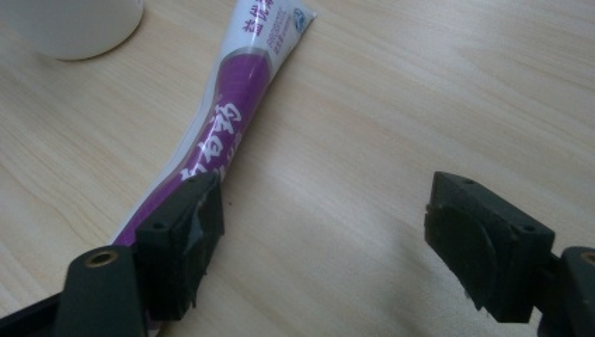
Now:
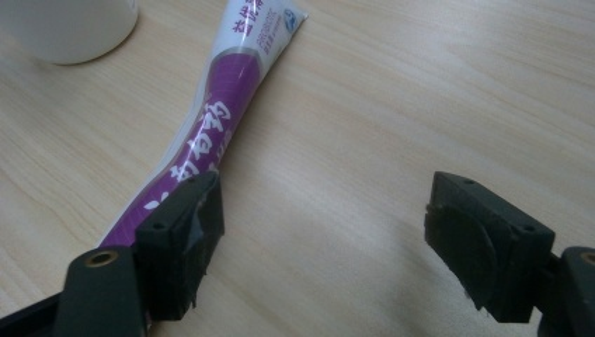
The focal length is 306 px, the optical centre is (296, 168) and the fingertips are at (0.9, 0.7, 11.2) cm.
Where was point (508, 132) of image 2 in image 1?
[521, 137]
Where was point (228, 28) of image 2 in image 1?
[238, 28]
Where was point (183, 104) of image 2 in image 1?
[190, 103]
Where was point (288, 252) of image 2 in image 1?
[297, 256]
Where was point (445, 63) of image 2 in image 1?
[456, 67]
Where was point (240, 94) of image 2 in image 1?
[250, 96]
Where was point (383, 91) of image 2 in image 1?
[394, 94]
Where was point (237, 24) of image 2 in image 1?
[248, 24]
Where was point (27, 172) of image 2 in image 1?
[30, 169]
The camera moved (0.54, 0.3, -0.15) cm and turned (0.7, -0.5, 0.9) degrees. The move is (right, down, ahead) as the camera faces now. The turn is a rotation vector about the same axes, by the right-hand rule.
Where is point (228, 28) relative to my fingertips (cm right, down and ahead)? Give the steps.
In image 1: (238, 28)
Lens distortion: small
Without the rotation = (238, 28) rotated by (-0.7, 0.5, -0.9) degrees = (239, 34)
Disparity in x = 239 - 228 = 11 px
Pixels from centre = 239 - 296 = -57 px
Depth = (focal length * move right - pixels from centre * move ahead) / disparity = (306 * 0.54 - (-57) * (-0.15)) / 11 = (165.24 - 8.55) / 11 = 156.69 / 11 = 14.2 cm
Right of the camera = (x - centre x) * depth / focal length = (228 - 296) * 14.2 / 306 = -3.2 cm
Down from the camera = (y - centre y) * depth / focal length = (28 - 168) * 14.2 / 306 = -6.5 cm
Offset = (right, down, depth) - fingertips = (-3.2, -6.5, 14.2) - (0.9, 0.7, 11.2) = (-4.1, -7.2, 3.0) cm
Is that point where the fingertips would close? no
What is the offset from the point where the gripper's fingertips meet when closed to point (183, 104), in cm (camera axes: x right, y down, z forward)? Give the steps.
In image 1: (190, 103)
Lens distortion: small
Without the rotation = (190, 103) rotated by (-0.7, 0.5, -0.9) degrees = (192, 109)
Disparity in x = 192 - 183 = 9 px, too small to triangulate
Depth by eye ≈ 16.3 cm
Right of the camera = (x - centre x) * depth / focal length = (183 - 296) * 16.3 / 306 = -6.0 cm
Down from the camera = (y - centre y) * depth / focal length = (104 - 168) * 16.3 / 306 = -3.4 cm
Offset = (right, down, depth) - fingertips = (-6.0, -3.4, 16.3) - (0.9, 0.7, 11.2) = (-6.9, -4.1, 5.1) cm
Is that point where the fingertips would close? no
